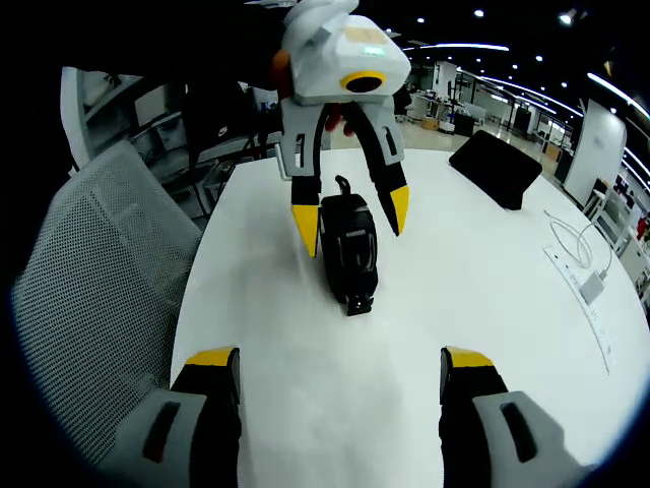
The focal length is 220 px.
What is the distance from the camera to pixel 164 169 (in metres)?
0.88

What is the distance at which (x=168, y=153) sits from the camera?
99.2cm

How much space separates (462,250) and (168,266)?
0.41m

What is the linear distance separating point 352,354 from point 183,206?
1.53 meters

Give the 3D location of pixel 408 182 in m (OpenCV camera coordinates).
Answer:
(0.152, -0.134, 0.398)

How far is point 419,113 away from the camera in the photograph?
4059mm

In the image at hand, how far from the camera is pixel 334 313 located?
20.4 centimetres

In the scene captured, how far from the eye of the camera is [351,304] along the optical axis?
194mm

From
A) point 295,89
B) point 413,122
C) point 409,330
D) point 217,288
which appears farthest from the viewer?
point 413,122

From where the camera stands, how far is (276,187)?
387mm

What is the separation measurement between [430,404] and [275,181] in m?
0.43

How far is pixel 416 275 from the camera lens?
236 millimetres

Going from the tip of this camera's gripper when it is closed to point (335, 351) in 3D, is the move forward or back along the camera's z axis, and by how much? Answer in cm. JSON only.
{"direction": "forward", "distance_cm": 5.1}

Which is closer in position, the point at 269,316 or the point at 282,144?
the point at 282,144

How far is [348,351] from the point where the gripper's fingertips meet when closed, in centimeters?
5.9

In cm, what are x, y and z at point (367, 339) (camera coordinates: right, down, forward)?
(3.2, 8.2, 18.5)

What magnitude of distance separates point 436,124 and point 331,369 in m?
5.00

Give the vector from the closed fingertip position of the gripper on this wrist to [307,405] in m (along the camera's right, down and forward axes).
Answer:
(-0.025, 0.064, 0.016)

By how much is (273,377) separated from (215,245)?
203 millimetres

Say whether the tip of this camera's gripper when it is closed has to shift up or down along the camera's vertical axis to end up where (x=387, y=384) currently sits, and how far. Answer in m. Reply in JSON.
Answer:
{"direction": "down", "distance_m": 0.052}

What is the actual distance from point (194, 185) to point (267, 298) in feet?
4.36

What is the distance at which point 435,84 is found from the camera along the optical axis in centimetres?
396.7

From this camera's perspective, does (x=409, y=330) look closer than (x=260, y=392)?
No

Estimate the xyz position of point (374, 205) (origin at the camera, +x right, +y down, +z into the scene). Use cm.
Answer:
(6.6, -7.0, 33.6)

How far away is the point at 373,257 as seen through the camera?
0.590 feet

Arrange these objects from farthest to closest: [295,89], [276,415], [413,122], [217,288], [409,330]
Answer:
1. [413,122]
2. [217,288]
3. [409,330]
4. [276,415]
5. [295,89]

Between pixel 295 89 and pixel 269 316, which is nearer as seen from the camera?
pixel 295 89
